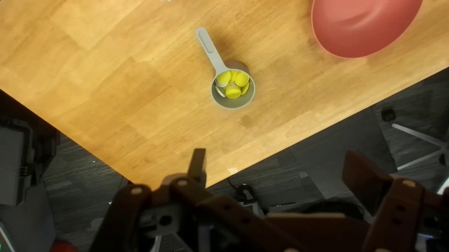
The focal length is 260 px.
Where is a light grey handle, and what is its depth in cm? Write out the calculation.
Position in the image: (205, 39)
Edges: (199, 27), (222, 72)
Size in the image = sqrt((222 - 199)**2 + (72 - 27)**2) = 51 px
Physical size ~ 8.4 cm
Distance = focal length * physical size / size in the image = 260 * 8.4 / 51 = 42.8 cm
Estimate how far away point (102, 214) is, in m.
2.05
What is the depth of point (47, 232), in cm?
204.6
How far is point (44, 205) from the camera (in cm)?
191.4
